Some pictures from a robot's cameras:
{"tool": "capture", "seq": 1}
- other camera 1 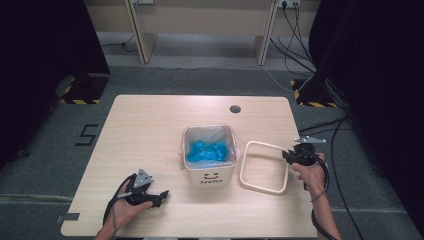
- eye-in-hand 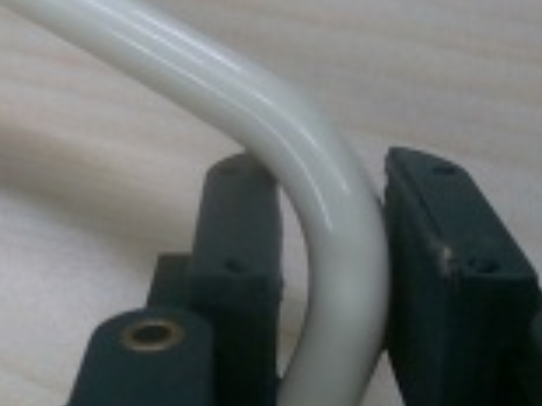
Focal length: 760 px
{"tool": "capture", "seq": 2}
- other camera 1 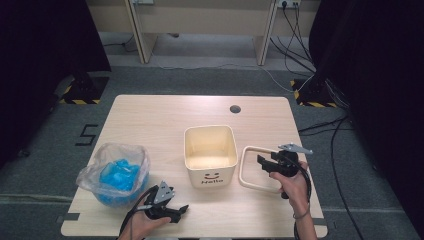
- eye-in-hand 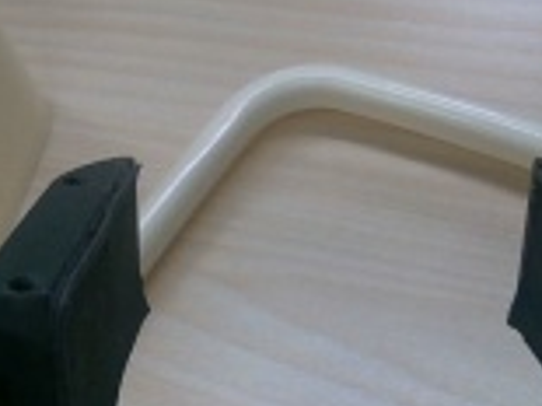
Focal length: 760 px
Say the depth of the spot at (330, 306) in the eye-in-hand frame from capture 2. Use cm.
About 18.4 centimeters.
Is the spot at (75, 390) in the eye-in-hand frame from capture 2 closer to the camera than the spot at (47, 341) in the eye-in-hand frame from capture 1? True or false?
True.
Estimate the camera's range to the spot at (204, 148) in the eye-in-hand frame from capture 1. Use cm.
About 16.1 centimeters.
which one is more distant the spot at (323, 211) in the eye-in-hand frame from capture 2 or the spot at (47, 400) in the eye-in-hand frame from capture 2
The spot at (323, 211) in the eye-in-hand frame from capture 2.
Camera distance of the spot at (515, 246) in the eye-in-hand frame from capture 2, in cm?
About 18.3 centimeters.
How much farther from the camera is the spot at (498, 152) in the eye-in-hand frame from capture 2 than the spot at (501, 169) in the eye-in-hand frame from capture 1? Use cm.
4.0 centimeters.
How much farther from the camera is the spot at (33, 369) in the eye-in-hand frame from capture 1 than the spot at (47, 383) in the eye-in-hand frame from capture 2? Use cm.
7.3 centimeters.
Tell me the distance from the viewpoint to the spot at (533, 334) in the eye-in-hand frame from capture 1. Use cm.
About 7.3 centimeters.
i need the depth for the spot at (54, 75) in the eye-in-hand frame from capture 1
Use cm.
About 17.1 centimeters.
